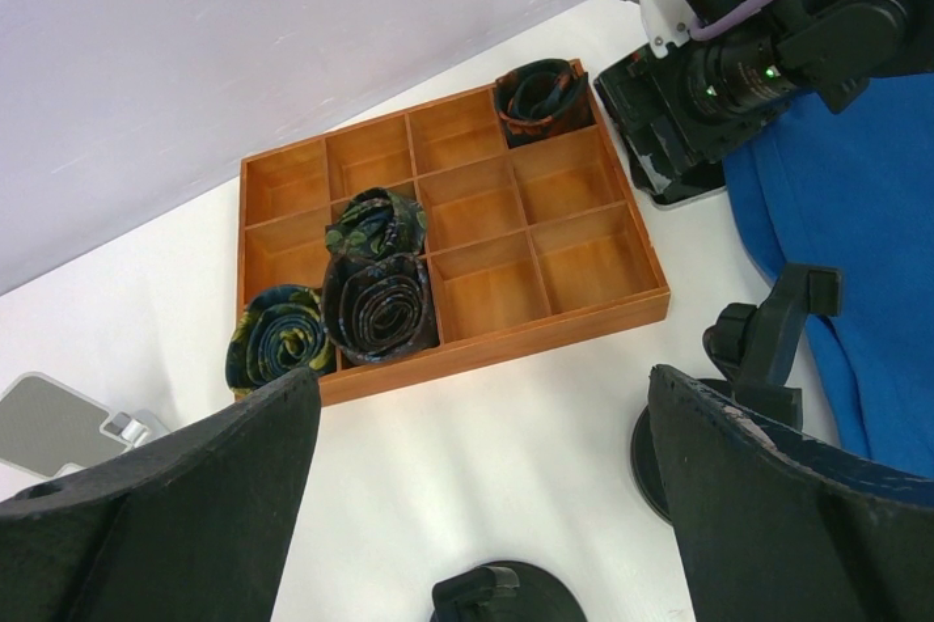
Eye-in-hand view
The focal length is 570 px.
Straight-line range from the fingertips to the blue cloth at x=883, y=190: 0.421m.
